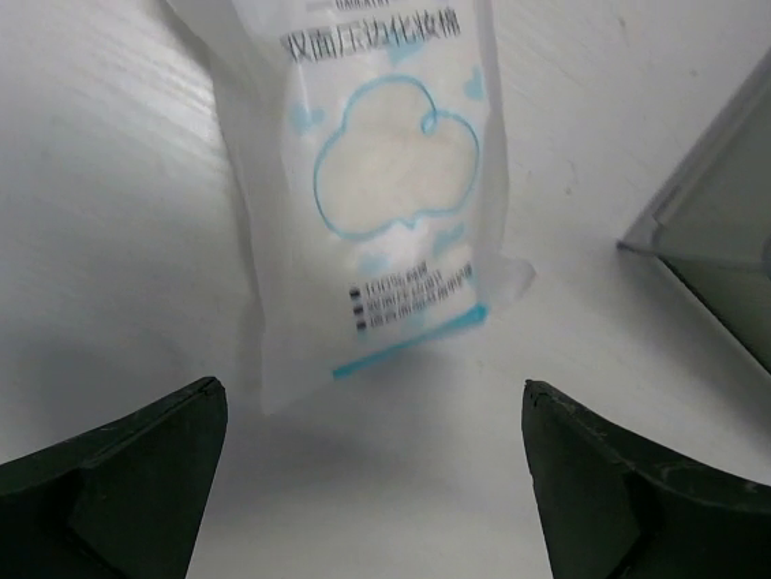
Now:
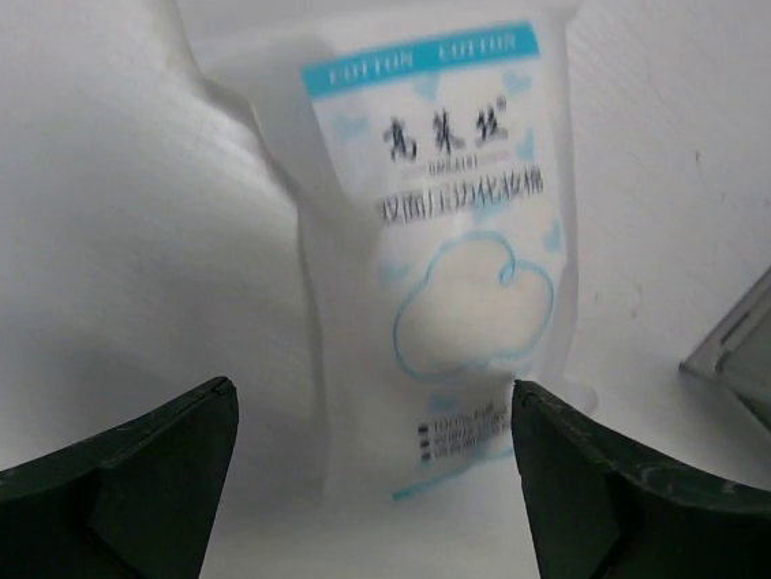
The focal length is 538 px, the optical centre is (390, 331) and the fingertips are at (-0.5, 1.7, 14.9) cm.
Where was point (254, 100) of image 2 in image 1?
out of view
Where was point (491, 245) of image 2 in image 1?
[410, 90]
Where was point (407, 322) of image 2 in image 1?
[326, 175]
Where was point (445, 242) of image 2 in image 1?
[359, 85]
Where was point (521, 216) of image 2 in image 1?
[439, 60]
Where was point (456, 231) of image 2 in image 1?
[371, 73]
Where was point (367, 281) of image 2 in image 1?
[281, 129]
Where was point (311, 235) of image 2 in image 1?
[224, 101]
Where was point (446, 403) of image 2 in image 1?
[376, 264]
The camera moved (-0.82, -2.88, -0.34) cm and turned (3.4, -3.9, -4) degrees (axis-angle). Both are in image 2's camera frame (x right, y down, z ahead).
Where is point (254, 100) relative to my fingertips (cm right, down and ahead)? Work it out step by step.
Same point in image 1: out of view, so can't triangulate
Depth: about 15.2 cm
Right of the camera = (x - centre x) * depth / focal length = (254 - 390) * 15.2 / 538 = -3.8 cm
Down from the camera = (y - centre y) * depth / focal length = (100 - 331) * 15.2 / 538 = -6.5 cm
From the fingertips = (right, down, depth) - fingertips = (-3.8, -6.5, 15.2) - (-0.5, 1.7, 14.9) = (-3.3, -8.2, 0.3) cm
Would closing now pinch that exact spot? no
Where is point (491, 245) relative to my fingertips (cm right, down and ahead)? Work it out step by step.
Same point in image 1: (410, 90)
Lens distortion: small
Without the rotation = (410, 90) rotated by (-3.4, 3.9, 4) degrees = (461, 129)
Disparity in y = 129 - 245 = -116 px
Pixels from centre = 129 - 331 = -202 px
Depth = (focal length * move down - pixels from centre * move ahead) / disparity = (538 * (-2.88) - (-202) * (-0.34)) / (-116) = (-1549.44 - 68.68) / (-116) = -1618.12 / (-116) = 13.9 cm
Right of the camera = (x - centre x) * depth / focal length = (491 - 390) * 13.9 / 538 = 2.6 cm
Down from the camera = (y - centre y) * depth / focal length = (245 - 331) * 13.9 / 538 = -2.2 cm
From the fingertips = (right, down, depth) - fingertips = (2.6, -2.2, 13.9) - (-0.5, 1.7, 14.9) = (3.1, -3.9, -1.0) cm
Would closing now pinch that exact spot? no
